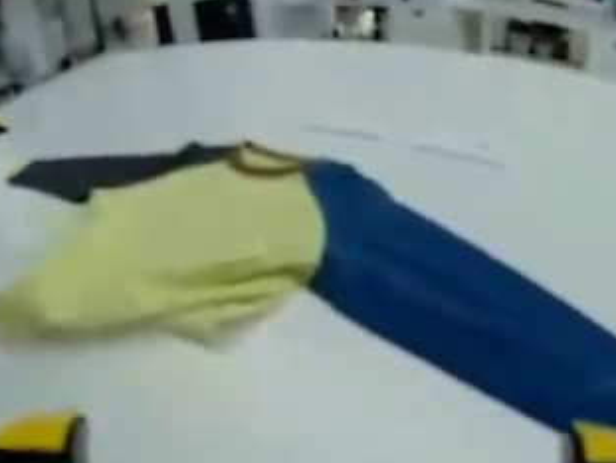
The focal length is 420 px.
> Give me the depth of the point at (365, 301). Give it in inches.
12.1 in
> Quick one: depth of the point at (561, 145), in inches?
19.4 in
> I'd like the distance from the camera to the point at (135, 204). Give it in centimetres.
45.3 cm
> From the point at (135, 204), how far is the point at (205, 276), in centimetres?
18.5 cm
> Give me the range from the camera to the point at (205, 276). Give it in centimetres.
32.6 cm
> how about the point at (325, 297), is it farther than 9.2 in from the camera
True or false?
True
